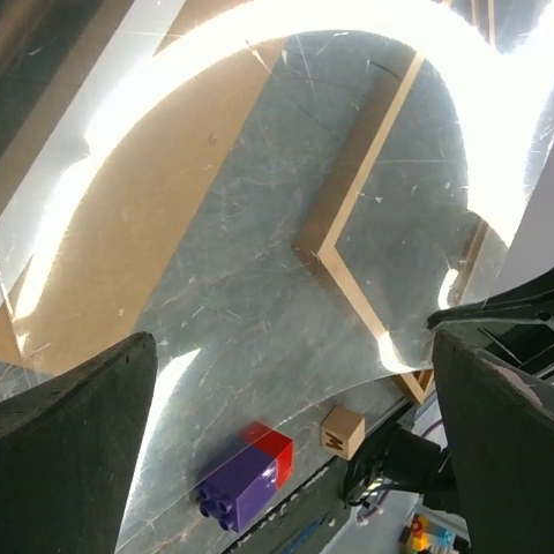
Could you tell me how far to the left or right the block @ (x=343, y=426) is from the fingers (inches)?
1.7 inches right

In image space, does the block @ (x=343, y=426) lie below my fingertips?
Yes

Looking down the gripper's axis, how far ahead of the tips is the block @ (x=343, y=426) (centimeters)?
Roughly 9.9 centimeters

